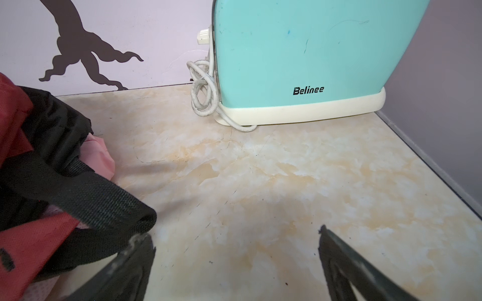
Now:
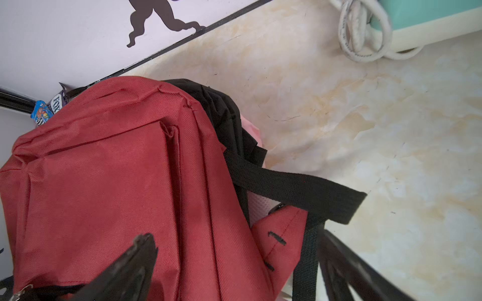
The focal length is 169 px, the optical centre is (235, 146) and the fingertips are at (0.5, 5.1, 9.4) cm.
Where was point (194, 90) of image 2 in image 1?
[37, 94]
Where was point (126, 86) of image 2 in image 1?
out of view
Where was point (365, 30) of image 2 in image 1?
[216, 104]
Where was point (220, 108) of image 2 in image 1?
[55, 114]
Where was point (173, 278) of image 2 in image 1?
out of view
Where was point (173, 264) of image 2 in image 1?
out of view
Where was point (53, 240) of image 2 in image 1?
out of view
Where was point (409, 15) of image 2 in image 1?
[242, 101]
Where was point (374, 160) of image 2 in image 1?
[209, 205]
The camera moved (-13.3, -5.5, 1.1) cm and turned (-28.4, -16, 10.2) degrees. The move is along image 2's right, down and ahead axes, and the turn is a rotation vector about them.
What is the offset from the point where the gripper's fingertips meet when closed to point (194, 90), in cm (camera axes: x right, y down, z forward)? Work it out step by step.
Same point in image 1: (37, 94)
Lens distortion: small
With the camera's turn undone = (37, 94) rotated by (28.4, 16, -10.2) degrees = (82, 45)
Shift in x = 82 - 194 = -112 px
Pixels from centre = 82 - 235 = -153 px
Depth = (focal length × move right - pixels from centre × move ahead) / shift = (169 × (-13.3) - (-153) × 1.1) / (-112) = (-2247.7 - (-168.3)) / (-112) = -2079.4 / (-112) = 18.6 cm
Right of the camera ≈ -4.6 cm
Down from the camera ≈ -5.7 cm
From the fingertips = (right, down, depth) - fingertips = (-4.6, -5.7, 18.6) - (0.5, 5.1, 9.4) = (-5.1, -10.8, 9.2) cm
Between the fingers? no
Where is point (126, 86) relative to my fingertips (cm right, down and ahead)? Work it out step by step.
Same point in image 1: out of view, so can't triangulate
Depth by eye ≈ 19.7 cm
Right of the camera ≈ -12.8 cm
Down from the camera ≈ -6.4 cm
From the fingertips = (right, down, depth) - fingertips = (-12.8, -6.4, 19.7) - (0.5, 5.1, 9.4) = (-13.3, -11.5, 10.3) cm
Between the fingers? no
